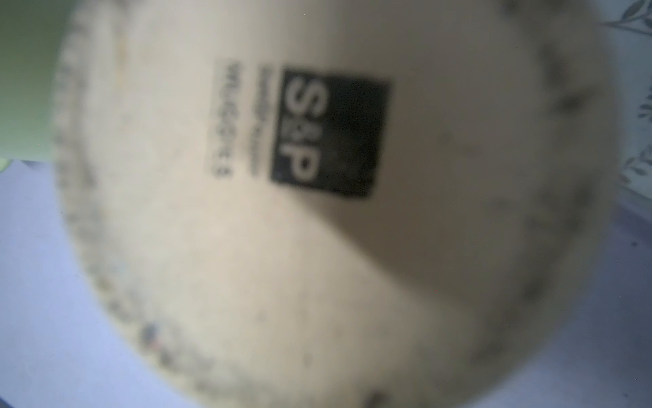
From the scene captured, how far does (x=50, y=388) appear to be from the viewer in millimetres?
135

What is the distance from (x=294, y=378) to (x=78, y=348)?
177mm

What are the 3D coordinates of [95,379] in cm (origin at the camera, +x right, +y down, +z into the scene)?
(-12.6, 9.8, 13.1)

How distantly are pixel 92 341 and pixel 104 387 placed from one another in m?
0.03

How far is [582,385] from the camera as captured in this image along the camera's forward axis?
4.09 inches

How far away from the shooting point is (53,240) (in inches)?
5.10

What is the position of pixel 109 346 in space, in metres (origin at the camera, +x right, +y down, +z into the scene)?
(-0.116, 0.078, 0.129)

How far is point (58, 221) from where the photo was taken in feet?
0.42

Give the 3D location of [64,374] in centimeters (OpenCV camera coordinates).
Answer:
(-14.6, 9.6, 13.3)

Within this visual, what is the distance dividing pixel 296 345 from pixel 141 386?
0.16 metres

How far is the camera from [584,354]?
103 mm

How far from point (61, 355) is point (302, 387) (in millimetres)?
188

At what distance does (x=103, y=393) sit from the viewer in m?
0.13

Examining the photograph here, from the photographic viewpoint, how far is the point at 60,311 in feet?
0.43

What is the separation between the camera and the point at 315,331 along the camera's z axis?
0.100 feet

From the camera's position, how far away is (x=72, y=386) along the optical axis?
0.13m
